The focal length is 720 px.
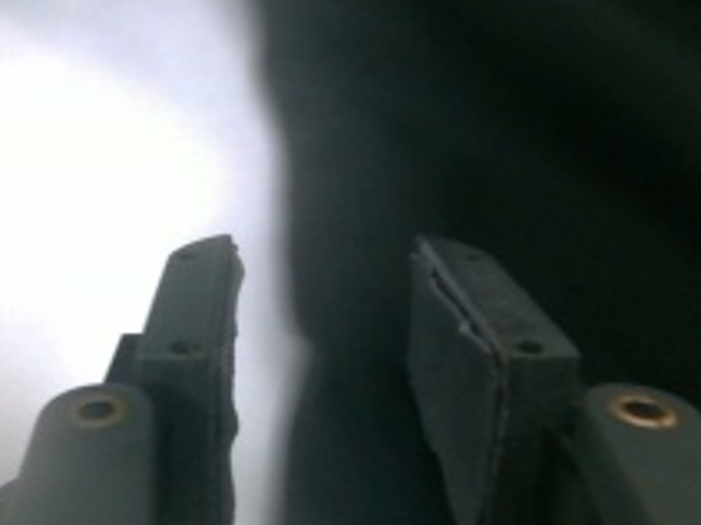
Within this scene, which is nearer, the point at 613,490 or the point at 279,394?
the point at 613,490

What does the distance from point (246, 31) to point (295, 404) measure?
0.367ft

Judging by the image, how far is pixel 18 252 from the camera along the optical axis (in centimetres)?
15.4

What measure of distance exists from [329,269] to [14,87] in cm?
10.0

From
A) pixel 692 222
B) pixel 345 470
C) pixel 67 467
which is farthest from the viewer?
pixel 692 222

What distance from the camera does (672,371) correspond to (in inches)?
5.50

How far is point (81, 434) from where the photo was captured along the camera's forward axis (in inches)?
2.51

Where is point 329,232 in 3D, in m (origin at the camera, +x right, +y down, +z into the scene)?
(-0.005, -0.007, 0.163)

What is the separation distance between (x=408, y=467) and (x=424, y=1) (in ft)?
0.42

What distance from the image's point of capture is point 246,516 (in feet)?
0.38

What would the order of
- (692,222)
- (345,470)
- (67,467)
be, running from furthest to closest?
(692,222) > (345,470) > (67,467)

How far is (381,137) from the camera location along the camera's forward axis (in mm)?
177

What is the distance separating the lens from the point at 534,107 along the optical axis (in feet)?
0.59

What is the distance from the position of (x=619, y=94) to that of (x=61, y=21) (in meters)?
0.15

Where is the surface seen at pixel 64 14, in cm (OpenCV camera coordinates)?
(-8.2, -7.1, 19.7)

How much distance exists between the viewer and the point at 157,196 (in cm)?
16.6

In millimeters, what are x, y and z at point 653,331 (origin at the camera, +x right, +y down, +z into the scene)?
(58, 13, 147)

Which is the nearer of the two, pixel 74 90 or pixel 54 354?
pixel 54 354

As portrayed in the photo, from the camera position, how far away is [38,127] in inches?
6.86

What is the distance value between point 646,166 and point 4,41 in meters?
0.17

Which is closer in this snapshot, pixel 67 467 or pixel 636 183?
pixel 67 467

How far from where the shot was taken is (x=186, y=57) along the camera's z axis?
0.19 m

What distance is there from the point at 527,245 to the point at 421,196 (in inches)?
1.01
